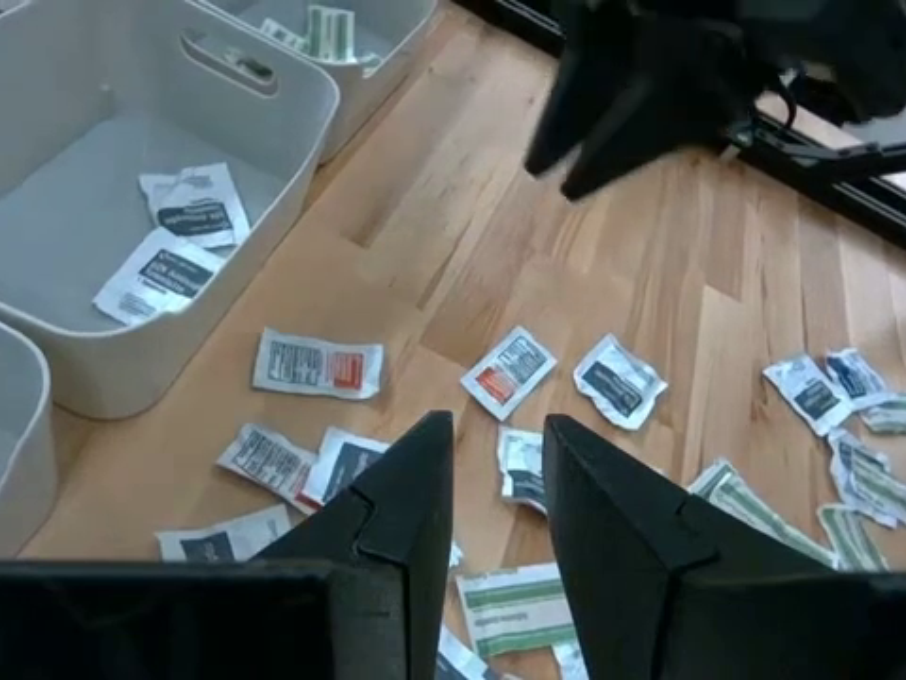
Please estimate how far the orange label near x=346, y=361 lies from the green-and-white strip sachet near x=857, y=550.
A: 13 inches
B: 3 inches
C: 2 inches
D: 6 inches
A
